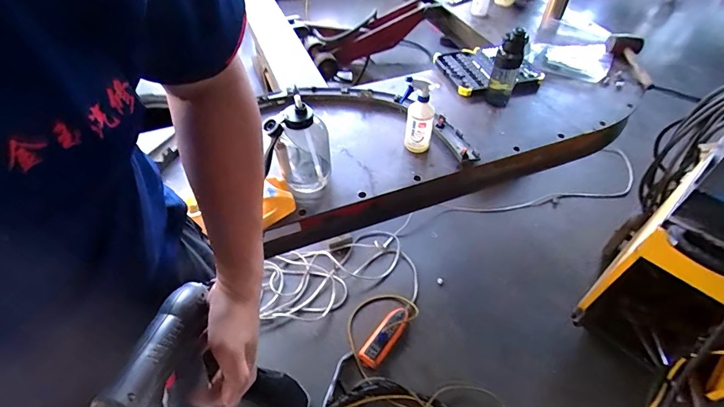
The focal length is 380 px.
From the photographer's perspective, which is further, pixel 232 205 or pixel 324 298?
pixel 324 298

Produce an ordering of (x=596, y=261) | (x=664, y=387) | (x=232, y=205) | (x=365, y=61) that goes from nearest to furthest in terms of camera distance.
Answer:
(x=232, y=205) → (x=664, y=387) → (x=596, y=261) → (x=365, y=61)

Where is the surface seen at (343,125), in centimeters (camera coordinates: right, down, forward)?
(-5.7, -24.2, 117.5)

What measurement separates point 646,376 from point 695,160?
67.0cm

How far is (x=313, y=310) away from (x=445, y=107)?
81.3cm

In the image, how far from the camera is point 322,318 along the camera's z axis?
51.34 inches

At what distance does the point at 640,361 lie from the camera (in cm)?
112.0

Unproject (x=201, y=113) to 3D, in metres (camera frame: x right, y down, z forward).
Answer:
(-0.162, -0.091, 0.385)

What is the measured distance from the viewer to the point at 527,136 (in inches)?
44.05

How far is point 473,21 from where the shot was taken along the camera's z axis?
176.9 cm

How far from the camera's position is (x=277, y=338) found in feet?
4.037

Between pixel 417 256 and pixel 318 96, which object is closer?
pixel 318 96

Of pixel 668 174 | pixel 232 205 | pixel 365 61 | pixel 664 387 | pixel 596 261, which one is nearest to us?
pixel 232 205

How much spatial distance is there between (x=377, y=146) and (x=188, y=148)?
2.423 feet

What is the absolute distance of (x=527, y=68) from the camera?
4.403 feet

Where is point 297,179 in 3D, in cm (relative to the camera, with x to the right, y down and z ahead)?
(-16.1, -6.1, 94.7)

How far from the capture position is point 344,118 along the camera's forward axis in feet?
3.922

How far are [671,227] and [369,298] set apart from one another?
0.891m

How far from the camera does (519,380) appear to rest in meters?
1.173

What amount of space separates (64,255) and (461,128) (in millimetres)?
1038

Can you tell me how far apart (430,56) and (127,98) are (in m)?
2.422

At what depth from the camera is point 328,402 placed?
43.99 inches

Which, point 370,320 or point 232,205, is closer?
point 232,205
